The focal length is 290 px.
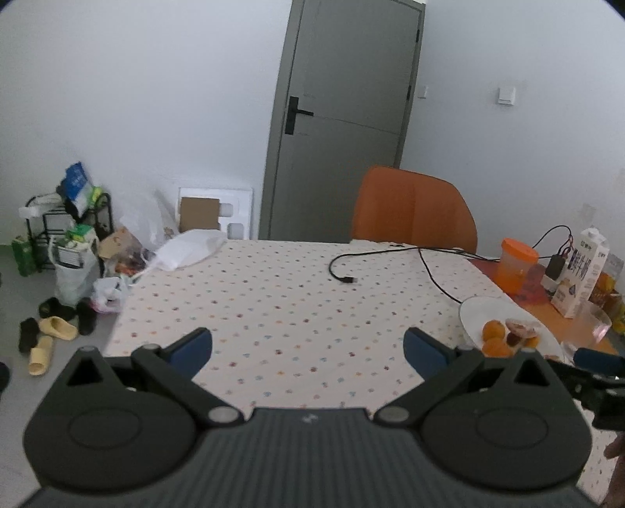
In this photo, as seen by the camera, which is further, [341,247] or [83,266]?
[83,266]

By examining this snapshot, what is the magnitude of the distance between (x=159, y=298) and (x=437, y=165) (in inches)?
60.45

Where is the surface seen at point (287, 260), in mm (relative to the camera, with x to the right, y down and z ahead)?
(-40, 0, 529)

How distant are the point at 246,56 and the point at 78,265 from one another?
1.46 meters

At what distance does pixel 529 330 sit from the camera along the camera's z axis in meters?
0.34

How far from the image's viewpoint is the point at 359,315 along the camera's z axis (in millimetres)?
409

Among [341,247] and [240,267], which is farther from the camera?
[341,247]

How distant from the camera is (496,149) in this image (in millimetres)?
1022

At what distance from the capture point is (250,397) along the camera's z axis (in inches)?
10.15

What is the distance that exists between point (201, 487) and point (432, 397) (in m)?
0.06

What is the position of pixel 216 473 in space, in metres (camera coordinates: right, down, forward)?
(-0.017, 0.038, 0.040)

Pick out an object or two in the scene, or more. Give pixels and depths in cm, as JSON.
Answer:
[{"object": "spotted tablecloth", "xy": [281, 305], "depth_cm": 40.4}]

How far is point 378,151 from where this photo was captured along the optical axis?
1.75 meters

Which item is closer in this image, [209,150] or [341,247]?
[341,247]

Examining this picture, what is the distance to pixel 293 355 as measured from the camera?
1.052 ft

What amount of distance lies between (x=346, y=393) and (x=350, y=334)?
0.10 meters

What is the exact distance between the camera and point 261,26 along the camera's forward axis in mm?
1238

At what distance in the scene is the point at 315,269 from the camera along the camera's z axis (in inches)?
20.31
